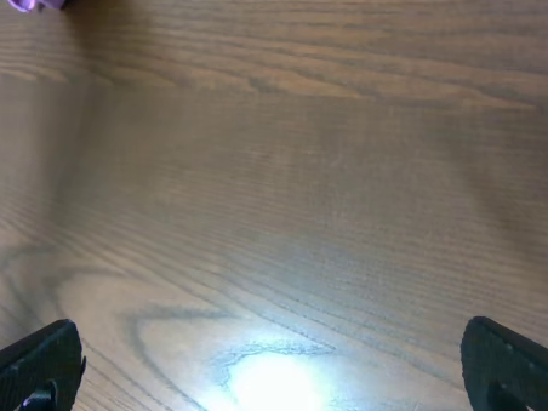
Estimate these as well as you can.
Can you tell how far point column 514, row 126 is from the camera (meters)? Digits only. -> 0.246
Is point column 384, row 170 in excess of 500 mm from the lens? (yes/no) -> no
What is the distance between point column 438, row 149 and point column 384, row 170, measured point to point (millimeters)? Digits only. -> 36
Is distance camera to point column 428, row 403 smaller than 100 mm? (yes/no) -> no
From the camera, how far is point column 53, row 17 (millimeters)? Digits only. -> 478
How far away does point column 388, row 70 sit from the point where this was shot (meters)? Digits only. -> 0.287
